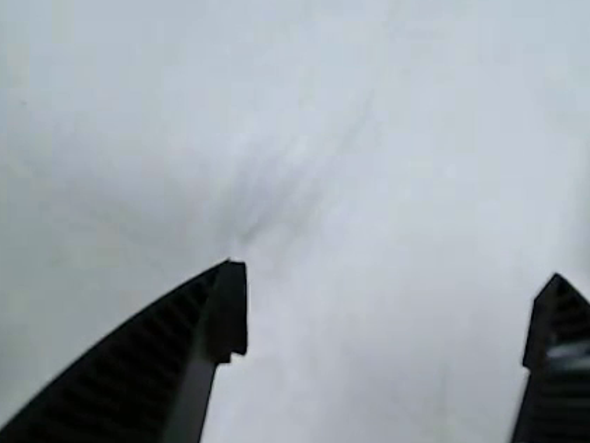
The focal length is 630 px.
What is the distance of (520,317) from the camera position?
0.662 ft

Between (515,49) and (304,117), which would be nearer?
(304,117)

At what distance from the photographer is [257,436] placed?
17.3 cm

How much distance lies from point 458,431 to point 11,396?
12.1 cm

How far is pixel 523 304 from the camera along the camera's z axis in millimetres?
204

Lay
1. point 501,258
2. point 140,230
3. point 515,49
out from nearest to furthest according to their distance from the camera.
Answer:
point 140,230
point 501,258
point 515,49

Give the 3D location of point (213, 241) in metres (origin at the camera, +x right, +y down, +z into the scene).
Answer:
(-0.025, 0.006, 0.191)

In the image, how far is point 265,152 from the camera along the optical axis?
8.12 inches

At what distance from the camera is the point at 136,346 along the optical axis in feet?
0.338

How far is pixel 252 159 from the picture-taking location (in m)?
0.204

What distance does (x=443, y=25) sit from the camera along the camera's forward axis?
0.796ft

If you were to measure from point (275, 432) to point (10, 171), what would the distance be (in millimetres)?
107

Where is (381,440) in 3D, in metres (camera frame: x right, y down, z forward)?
(0.024, 0.060, 0.179)

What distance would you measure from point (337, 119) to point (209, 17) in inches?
2.35

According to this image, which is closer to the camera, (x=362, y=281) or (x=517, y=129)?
(x=362, y=281)

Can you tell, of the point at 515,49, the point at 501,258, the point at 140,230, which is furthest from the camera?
the point at 515,49

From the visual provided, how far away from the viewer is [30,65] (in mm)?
201

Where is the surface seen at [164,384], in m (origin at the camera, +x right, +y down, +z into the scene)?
(-0.020, 0.024, 0.097)

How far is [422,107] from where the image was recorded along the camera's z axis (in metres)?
0.226

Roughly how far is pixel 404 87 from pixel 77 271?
0.421ft

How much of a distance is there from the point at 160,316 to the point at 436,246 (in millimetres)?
118

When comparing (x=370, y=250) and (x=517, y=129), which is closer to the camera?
(x=370, y=250)

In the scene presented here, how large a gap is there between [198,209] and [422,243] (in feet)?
0.237
